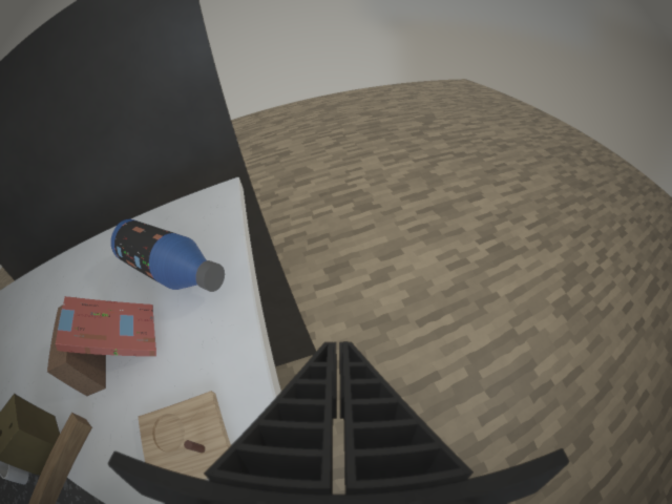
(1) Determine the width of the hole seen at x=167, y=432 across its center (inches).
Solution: 1.4
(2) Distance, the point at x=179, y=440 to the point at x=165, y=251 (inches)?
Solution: 7.4
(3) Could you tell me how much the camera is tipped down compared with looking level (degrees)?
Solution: 45
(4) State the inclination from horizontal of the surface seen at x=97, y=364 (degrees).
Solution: 90
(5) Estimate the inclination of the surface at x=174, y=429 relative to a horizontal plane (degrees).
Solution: 0
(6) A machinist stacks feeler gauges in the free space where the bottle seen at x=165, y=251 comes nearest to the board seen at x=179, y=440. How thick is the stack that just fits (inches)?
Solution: 3.9
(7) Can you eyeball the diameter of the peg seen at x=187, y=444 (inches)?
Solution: 0.3
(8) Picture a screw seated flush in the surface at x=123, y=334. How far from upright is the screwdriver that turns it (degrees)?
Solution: 39
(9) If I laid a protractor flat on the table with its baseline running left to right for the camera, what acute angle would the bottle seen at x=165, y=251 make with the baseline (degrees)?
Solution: 24
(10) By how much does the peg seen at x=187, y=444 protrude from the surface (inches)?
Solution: 0.8
